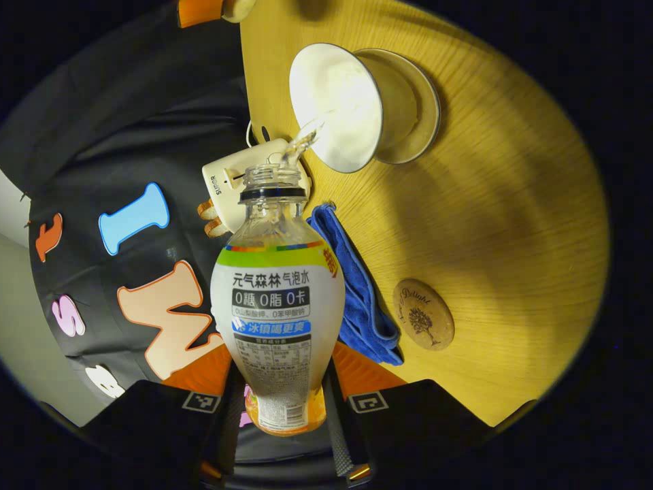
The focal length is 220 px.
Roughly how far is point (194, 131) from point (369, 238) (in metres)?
0.704

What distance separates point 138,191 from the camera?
497 millimetres

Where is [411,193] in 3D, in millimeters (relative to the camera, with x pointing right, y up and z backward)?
(67, 44, -155)

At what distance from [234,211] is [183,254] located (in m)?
0.343

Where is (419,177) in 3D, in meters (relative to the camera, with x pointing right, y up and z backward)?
(0.068, 0.053, -0.139)

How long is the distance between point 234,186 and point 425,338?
333mm

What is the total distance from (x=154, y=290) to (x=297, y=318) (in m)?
0.612

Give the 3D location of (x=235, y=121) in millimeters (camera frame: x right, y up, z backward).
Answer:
(-293, 501, -603)

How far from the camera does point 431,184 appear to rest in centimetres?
13.1

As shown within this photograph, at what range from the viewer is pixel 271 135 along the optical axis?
0.417 metres

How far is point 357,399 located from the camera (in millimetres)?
63

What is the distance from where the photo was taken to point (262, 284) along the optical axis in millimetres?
67

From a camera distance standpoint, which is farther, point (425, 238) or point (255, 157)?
point (255, 157)

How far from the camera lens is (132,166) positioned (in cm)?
47.2

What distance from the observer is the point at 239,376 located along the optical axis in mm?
79

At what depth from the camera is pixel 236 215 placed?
0.299 metres

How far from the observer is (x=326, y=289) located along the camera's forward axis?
7.7 centimetres

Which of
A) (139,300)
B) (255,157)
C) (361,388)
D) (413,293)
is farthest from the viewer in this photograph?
(139,300)

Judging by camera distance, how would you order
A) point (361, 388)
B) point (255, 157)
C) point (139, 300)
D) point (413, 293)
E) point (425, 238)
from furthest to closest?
point (139, 300) > point (255, 157) > point (413, 293) > point (425, 238) > point (361, 388)

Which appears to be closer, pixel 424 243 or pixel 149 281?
pixel 424 243

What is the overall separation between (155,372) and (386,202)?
2.546 feet

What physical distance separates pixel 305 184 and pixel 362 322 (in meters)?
0.255
